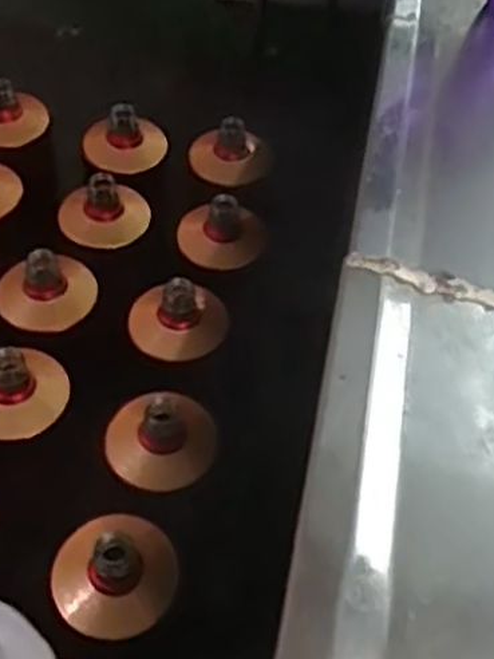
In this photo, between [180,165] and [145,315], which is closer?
[145,315]

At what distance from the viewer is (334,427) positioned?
0.424 meters

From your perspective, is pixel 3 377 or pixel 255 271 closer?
pixel 3 377

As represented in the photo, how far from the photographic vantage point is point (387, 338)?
463 millimetres

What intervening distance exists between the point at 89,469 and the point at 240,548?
0.145 m

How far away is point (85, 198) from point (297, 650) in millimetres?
486

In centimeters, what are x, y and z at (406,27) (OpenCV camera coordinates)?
(12.5, -23.7, 66.3)

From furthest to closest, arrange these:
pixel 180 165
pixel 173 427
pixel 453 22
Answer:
pixel 180 165 → pixel 453 22 → pixel 173 427

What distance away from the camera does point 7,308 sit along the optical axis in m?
0.700

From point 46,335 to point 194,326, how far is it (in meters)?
0.119

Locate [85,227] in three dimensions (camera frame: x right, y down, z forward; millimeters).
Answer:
(-143, -91, 758)

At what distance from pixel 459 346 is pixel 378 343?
5.1 centimetres

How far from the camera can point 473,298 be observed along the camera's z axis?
1.638 feet

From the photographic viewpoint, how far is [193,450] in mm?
618

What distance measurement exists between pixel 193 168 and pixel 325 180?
0.442ft

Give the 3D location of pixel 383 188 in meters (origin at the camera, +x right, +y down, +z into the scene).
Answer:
(0.085, -0.088, 0.535)

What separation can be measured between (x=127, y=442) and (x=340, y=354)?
0.783 ft

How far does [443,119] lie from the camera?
0.620m

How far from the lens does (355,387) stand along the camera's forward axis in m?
0.438

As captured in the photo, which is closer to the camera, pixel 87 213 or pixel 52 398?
pixel 52 398

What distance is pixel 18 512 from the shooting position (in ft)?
2.313

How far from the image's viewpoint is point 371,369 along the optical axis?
17.55 inches

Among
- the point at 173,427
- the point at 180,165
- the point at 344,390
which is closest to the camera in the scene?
the point at 344,390
